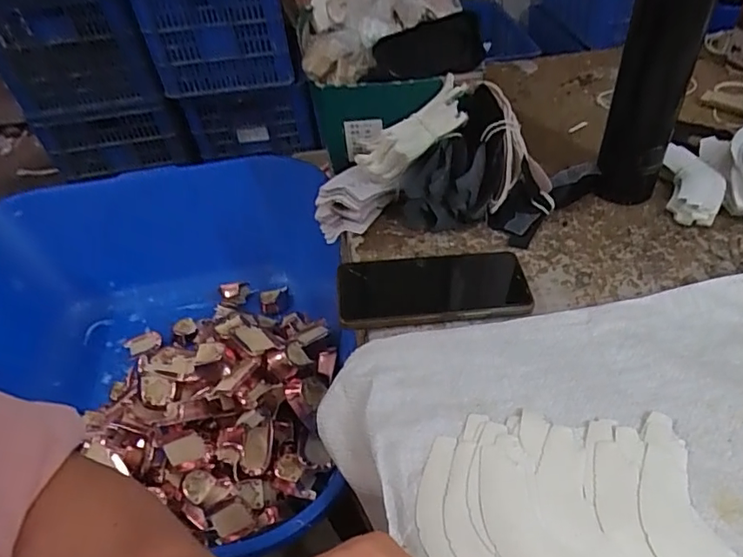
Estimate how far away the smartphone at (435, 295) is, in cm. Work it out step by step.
Opposite edges: (337, 297), (528, 283)
True span parallel to the image plane: about 16.6 cm
Span in the image = sqrt((528 - 337)^2 + (297 - 283)^2) = 192 px
Focal length: about 530 px
Depth = focal length * true span / span in the image = 530 * 16.6 / 192 = 45.8 cm
